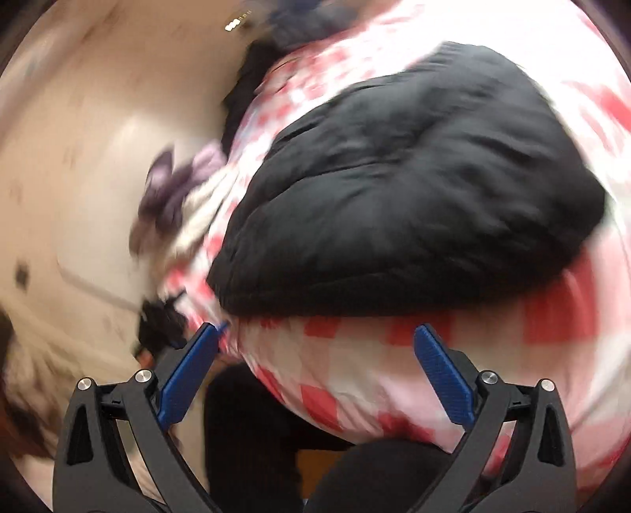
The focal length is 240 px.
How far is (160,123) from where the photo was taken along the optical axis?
897mm

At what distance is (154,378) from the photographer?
0.064 metres

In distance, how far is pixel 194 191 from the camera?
60.8 centimetres

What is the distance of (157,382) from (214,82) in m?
1.483

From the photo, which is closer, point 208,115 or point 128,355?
point 128,355

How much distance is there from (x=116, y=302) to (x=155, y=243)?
450mm

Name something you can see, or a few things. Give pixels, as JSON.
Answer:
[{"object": "checked cover", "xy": [355, 371]}]

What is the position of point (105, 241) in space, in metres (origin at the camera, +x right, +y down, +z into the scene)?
(-0.911, -0.075, 0.772)

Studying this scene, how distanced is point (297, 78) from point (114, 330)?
4.150 feet

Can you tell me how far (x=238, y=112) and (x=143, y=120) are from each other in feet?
1.866

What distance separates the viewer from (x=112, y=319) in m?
0.763

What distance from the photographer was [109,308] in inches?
29.93

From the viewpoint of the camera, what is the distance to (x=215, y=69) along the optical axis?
3.288 ft

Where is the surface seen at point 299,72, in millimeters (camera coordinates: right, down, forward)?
(-53, -690, 707)

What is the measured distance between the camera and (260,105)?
31.83 inches

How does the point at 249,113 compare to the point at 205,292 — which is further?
the point at 249,113

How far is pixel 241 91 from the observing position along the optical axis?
31.55 inches

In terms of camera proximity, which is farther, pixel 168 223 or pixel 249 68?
pixel 249 68
